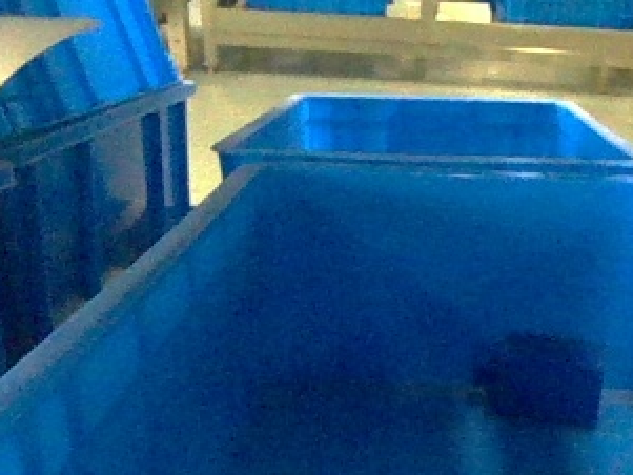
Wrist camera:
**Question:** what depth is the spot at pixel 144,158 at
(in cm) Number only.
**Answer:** 91.2

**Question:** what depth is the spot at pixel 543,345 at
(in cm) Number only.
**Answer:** 56.3

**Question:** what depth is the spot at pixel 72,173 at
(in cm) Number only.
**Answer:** 72.6

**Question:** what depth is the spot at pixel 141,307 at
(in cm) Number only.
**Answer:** 32.6

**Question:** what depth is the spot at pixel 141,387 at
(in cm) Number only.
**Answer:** 32.6

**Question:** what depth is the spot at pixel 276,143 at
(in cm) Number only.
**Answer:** 84.6

